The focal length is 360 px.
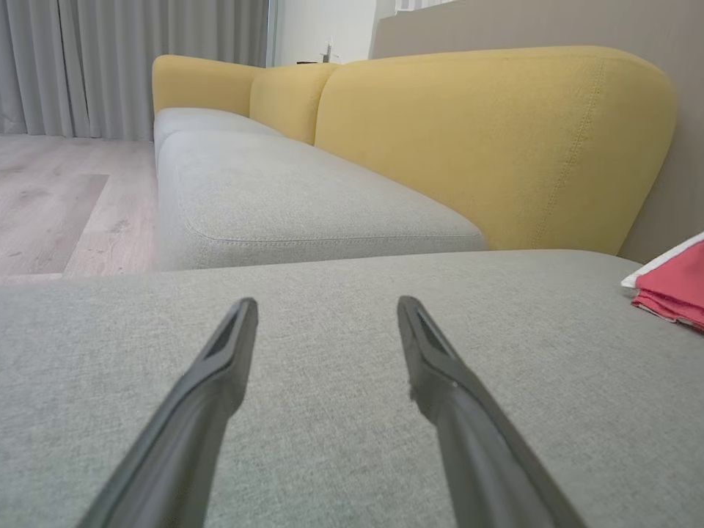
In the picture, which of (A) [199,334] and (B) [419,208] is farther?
(B) [419,208]

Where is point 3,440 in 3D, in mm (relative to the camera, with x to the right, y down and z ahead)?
(-131, 66, 117)

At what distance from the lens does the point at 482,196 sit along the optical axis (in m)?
0.766

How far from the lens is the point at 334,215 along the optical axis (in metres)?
0.566

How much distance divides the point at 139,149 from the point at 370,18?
191.9cm

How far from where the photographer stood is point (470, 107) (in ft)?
2.615

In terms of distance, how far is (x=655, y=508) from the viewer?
142mm

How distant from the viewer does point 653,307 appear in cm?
33.6

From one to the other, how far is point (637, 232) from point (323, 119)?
111.5cm

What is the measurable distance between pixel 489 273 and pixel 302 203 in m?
0.319

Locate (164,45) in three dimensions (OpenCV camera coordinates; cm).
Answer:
(-151.4, -177.3, 281.4)

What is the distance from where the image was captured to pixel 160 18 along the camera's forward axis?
2.731 m

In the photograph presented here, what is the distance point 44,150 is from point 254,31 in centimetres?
194.8

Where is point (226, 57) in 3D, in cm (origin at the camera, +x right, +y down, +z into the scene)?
(-108.4, -178.4, 305.6)

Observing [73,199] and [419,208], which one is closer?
[419,208]

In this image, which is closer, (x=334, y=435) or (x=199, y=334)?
(x=334, y=435)

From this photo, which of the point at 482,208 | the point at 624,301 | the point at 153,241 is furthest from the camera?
the point at 153,241

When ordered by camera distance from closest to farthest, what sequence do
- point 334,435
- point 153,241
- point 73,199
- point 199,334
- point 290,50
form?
point 334,435, point 199,334, point 153,241, point 73,199, point 290,50

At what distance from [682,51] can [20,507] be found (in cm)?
110.3

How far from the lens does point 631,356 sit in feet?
0.817

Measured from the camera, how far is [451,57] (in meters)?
0.910

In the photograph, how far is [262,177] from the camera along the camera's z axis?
0.663 meters

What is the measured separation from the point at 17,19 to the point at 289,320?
3.609m
